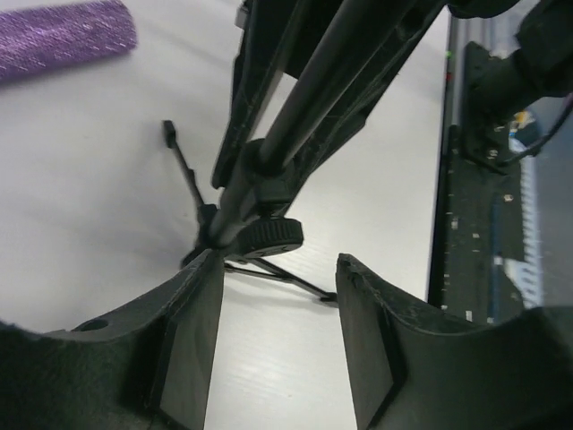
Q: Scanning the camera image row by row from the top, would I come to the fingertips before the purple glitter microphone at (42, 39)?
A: Nope.
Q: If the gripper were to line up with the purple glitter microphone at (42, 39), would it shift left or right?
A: Left.
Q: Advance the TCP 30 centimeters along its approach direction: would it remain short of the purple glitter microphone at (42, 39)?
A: Nope.
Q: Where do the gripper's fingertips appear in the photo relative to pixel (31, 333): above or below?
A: Above.
